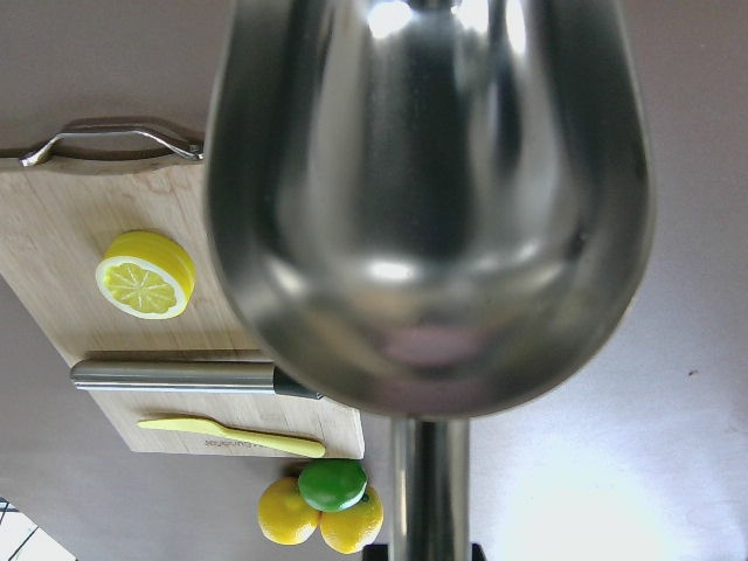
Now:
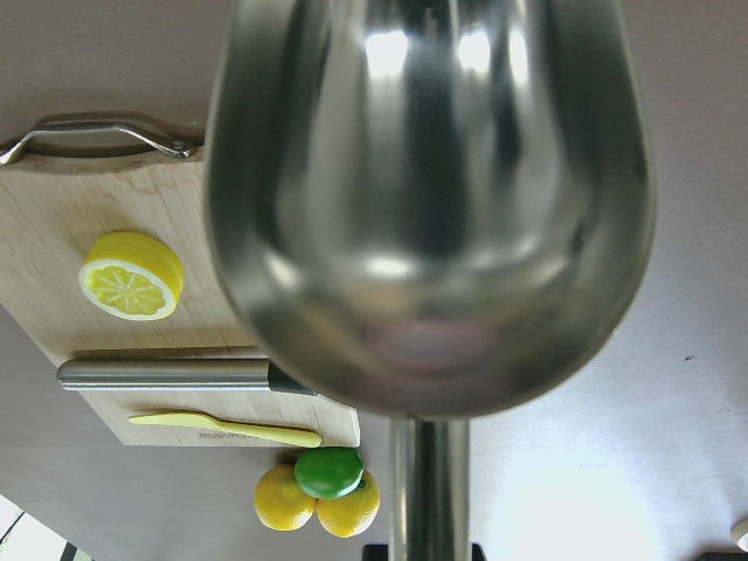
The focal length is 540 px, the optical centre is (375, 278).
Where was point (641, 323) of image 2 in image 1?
[642, 334]
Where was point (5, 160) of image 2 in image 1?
[33, 161]
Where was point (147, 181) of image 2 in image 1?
[164, 182]
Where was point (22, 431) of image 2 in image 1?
[35, 435]
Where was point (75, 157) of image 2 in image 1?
[98, 159]
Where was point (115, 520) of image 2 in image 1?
[120, 533]
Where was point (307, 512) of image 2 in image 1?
[311, 525]
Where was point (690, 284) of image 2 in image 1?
[689, 295]
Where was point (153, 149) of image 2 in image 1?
[170, 151]
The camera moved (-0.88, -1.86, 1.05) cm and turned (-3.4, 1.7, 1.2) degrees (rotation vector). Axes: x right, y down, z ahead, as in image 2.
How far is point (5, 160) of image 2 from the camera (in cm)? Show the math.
Match in image 1: (33, 161)
Lens distortion: small
With the camera's turn undone = (33, 161) rotated by (3.4, -1.7, -1.2) degrees = (2, 132)
Shift in y = 132 - 160 = -28 px
Pixels from centre = 132 - 278 = -146 px
Depth = (focal length · move down - pixels from centre · move ahead) / shift = (540 · (-1.86) - (-146) · 1.05) / (-28) = (-1004.4 - (-153.3)) / (-28) = -851.1 / (-28) = 30.4 cm
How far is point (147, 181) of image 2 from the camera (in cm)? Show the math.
Match in image 1: (164, 182)
Lens distortion: small
With the camera's turn undone = (164, 182) rotated by (3.4, -1.7, -1.2) degrees = (140, 152)
Shift in y = 152 - 181 = -29 px
Pixels from centre = 152 - 278 = -126 px
Depth = (focal length · move down - pixels from centre · move ahead) / shift = (540 · (-1.86) - (-126) · 1.05) / (-29) = (-1004.4 - (-132.3)) / (-29) = -872.1 / (-29) = 30.1 cm
